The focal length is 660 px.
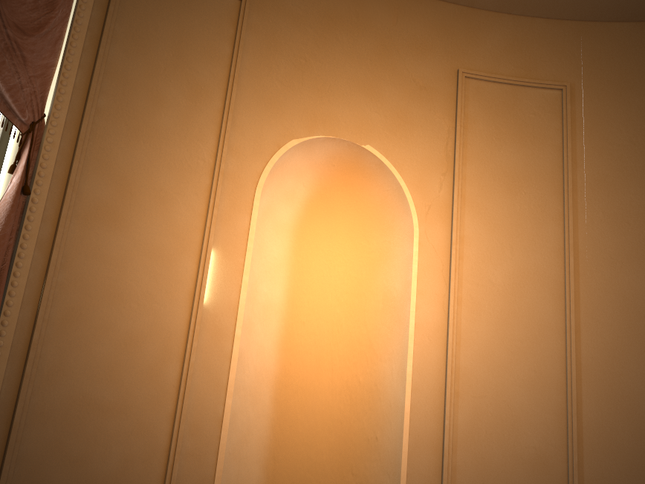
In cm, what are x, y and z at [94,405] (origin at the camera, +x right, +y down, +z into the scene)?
(-93, 67, 271)

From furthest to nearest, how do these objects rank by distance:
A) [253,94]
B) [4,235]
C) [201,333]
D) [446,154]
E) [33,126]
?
1. [446,154]
2. [253,94]
3. [201,333]
4. [33,126]
5. [4,235]

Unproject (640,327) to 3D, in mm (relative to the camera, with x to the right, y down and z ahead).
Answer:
(1748, 469, 3547)

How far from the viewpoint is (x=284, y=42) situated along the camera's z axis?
146 inches

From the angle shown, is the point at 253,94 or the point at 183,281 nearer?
the point at 183,281

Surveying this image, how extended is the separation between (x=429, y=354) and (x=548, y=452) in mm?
792

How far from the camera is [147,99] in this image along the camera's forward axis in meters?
3.15

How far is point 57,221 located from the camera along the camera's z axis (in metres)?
2.76

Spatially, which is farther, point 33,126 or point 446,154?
point 446,154

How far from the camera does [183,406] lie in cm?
291

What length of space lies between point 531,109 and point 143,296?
101 inches

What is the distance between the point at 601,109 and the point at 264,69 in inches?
81.6

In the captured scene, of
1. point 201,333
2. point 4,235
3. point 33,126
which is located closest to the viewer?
point 4,235

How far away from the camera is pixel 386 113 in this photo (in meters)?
3.85

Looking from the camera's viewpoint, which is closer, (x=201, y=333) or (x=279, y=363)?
(x=201, y=333)

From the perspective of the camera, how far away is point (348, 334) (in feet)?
12.4

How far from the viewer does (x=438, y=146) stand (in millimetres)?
3874

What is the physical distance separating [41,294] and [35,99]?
0.81 m

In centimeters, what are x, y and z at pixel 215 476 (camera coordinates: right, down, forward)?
(-48, 104, 293)

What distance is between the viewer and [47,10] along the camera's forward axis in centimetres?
287

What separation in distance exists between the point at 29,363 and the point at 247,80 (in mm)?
1788

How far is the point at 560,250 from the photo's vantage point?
3731mm

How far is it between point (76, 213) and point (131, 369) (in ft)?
2.31
